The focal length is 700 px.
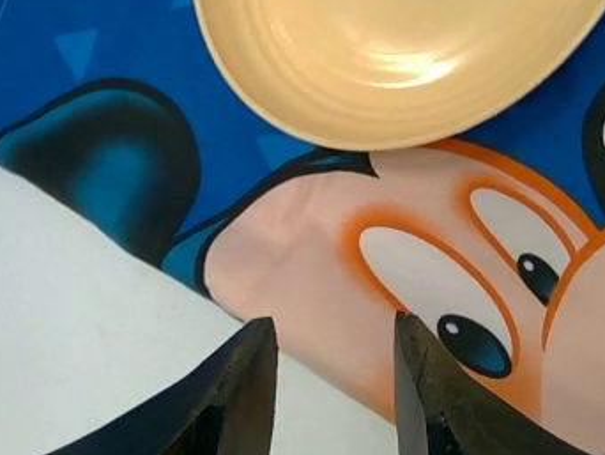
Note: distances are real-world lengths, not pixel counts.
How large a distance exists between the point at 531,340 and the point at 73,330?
0.815 feet

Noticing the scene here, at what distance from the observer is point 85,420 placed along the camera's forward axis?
0.383 metres

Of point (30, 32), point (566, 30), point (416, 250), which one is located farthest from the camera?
point (30, 32)

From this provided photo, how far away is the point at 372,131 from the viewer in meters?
0.280

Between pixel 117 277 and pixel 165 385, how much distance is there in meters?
0.063

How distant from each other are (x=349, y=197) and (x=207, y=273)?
7.4 centimetres

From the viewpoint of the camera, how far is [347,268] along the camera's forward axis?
29.9 centimetres

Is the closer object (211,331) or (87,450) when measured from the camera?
(87,450)

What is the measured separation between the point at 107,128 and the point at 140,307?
9.6cm

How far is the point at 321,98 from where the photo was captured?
303 mm

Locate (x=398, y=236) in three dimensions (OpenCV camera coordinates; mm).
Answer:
(41, 4, 291)

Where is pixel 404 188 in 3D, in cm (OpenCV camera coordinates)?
(4.3, -1.6, 29.0)

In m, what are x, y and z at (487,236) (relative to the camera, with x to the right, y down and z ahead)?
(0.073, 0.004, 0.273)

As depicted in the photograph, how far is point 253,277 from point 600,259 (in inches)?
5.80

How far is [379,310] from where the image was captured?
0.946 ft

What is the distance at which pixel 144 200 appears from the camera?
1.169 feet

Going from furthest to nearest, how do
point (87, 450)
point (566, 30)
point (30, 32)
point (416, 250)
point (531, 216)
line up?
1. point (30, 32)
2. point (416, 250)
3. point (531, 216)
4. point (566, 30)
5. point (87, 450)

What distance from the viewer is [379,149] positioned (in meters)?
0.269

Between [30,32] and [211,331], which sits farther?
[30,32]

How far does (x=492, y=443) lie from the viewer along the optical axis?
7.8cm

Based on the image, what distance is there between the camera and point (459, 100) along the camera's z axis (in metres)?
0.268

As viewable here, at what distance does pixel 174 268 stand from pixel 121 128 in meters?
0.088

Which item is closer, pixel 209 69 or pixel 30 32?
pixel 209 69
